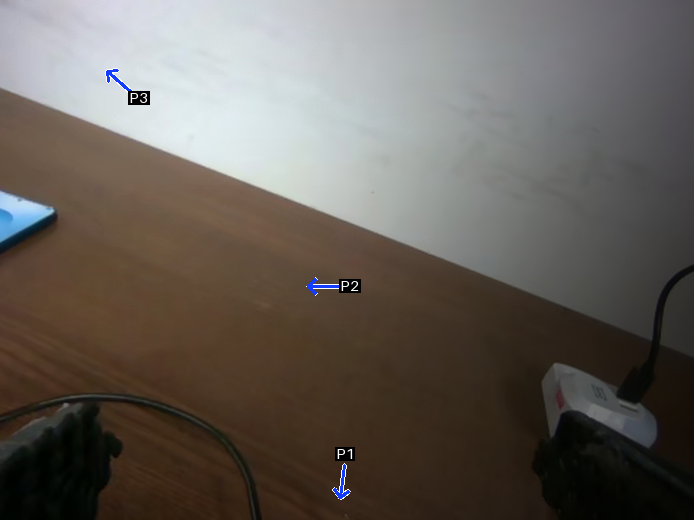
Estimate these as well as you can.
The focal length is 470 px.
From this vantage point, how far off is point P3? 632 millimeters
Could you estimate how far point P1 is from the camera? 281 millimeters
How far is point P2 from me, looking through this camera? 472 millimeters
